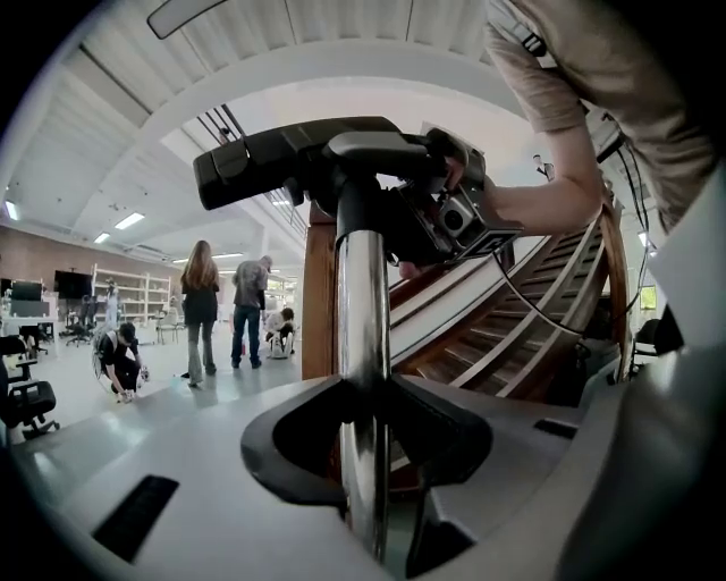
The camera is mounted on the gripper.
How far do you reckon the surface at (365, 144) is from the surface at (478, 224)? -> About 11.0 centimetres.
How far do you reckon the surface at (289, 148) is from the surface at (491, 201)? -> About 18.7 centimetres.
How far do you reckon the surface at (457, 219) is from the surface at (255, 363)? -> About 294.4 centimetres.
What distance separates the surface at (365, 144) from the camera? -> About 9.8 centimetres.
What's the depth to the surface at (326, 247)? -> About 41.4 centimetres.
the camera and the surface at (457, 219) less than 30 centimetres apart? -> Yep.
